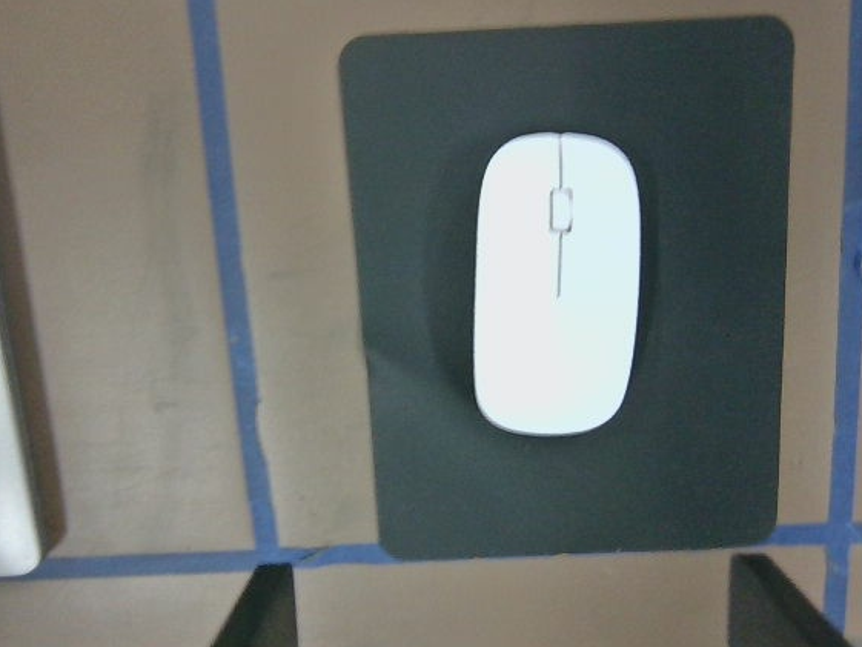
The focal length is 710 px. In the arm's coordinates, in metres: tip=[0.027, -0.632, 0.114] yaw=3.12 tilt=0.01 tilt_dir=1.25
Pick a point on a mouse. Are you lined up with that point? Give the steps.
Mouse: at (555, 305)
Going straight down, the gripper lands at: (487, 425)
Offset right in the picture ≈ 0.024 m
Offset up in the picture ≈ 0.050 m
Picture right, in the arm's axes = (cos(yaw), sin(yaw)) = (cos(3.12), sin(3.12)) = (-1.000, 0.022)
Picture up, in the arm's axes = (-sin(yaw), cos(yaw)) = (-0.022, -1.000)
Move = offset right * picture right + offset up * picture up = 0.024 * (-1.000, 0.022) + 0.050 * (-0.022, -1.000) = (-0.025, -0.049) m
Goal = tip + move = (0.027, -0.632) + (-0.025, -0.049) = (0.002, -0.681) m
Length of the move = sqrt((-0.025)^2 + (-0.049)^2) = 0.055 m
Lined up (within 0.02 m)? 0.055 >= 0.02, so no
